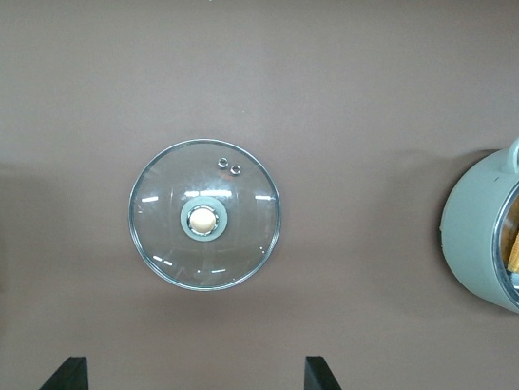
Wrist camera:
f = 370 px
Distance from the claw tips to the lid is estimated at 38.9 cm.
